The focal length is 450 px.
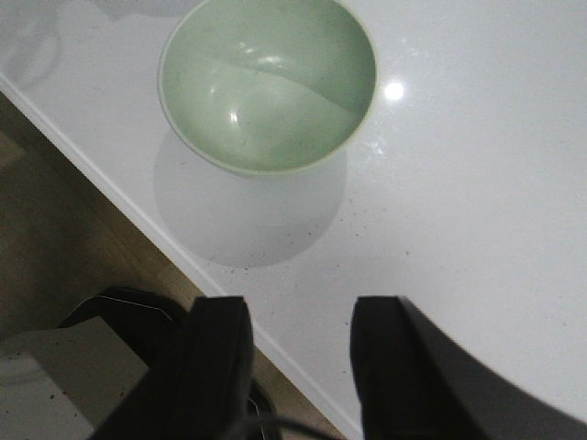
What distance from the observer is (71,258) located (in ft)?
3.880

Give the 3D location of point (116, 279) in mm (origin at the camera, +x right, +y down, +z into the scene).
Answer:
(-448, 179, 1165)

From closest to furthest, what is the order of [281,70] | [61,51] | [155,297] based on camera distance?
1. [281,70]
2. [61,51]
3. [155,297]

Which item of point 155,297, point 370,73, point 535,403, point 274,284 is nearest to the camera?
point 535,403

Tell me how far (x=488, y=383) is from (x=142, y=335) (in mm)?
965

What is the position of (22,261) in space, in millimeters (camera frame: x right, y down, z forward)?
(-696, 136, 1183)

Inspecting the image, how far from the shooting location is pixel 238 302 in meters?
0.107

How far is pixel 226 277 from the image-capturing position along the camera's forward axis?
0.992ft

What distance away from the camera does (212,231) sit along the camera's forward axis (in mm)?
311

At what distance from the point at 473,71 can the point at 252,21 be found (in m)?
0.170

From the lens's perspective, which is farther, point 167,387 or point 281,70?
point 281,70

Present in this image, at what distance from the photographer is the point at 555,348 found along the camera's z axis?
28.5 cm

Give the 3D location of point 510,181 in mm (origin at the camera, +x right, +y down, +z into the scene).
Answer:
(153, -19, 318)

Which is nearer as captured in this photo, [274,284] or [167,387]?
[167,387]

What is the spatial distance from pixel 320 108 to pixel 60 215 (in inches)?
43.62

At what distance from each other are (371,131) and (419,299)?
0.123m

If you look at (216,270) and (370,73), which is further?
(216,270)

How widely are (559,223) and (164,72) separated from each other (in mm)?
275

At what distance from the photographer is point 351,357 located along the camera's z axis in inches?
4.27

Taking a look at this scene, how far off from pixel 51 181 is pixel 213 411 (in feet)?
4.388

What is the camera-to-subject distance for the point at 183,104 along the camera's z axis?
11.17 inches

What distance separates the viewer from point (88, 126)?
0.337 metres

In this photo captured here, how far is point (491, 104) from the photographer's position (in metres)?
0.336
